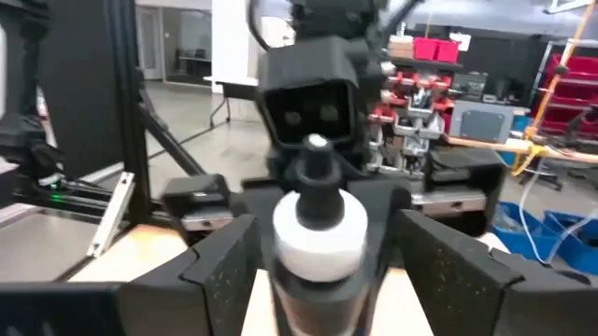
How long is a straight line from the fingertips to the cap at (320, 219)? Around 17 millimeters, I'd say.
